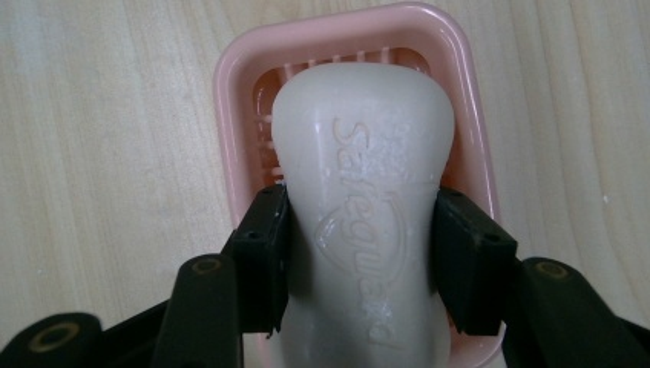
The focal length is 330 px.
Identify whichever of the spot at pixel (382, 85) and the spot at pixel (310, 63) lies farther from the camera.
=> the spot at pixel (310, 63)
Give the range difference of the spot at pixel (172, 151) relative to the spot at pixel (399, 167).
=> ~7.1 centimeters
Is it the spot at pixel (626, 121) or the spot at pixel (419, 132) that's farther from the camera?
=> the spot at pixel (626, 121)
Find the distance between the spot at pixel (382, 85) and the spot at pixel (310, 63).
=> ~4.5 centimeters
Give an estimate of the distance between the spot at pixel (399, 167) and the spot at pixel (172, 151).
=> ~10.7 centimeters
